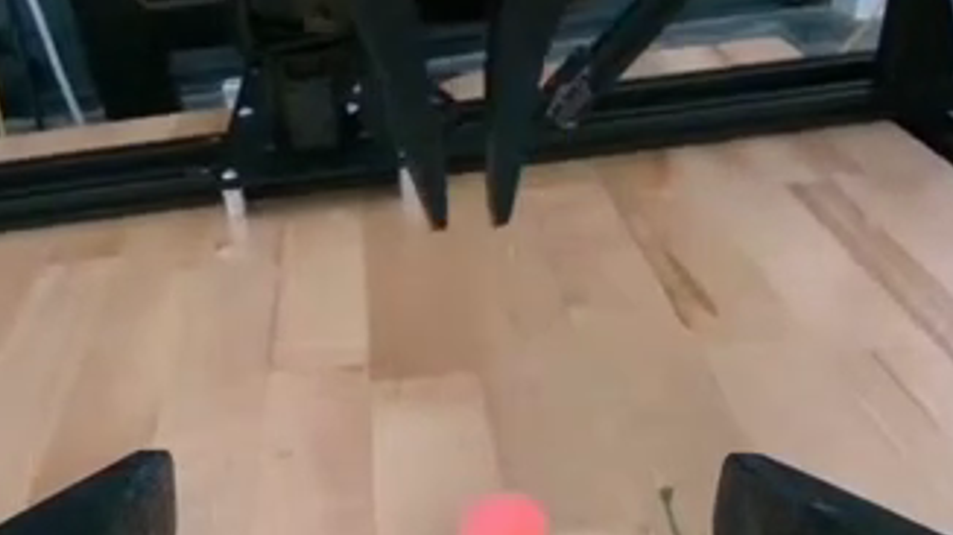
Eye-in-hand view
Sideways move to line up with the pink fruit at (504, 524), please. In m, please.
0.034 meters to the right

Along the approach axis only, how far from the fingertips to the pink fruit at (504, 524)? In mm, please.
170 millimeters

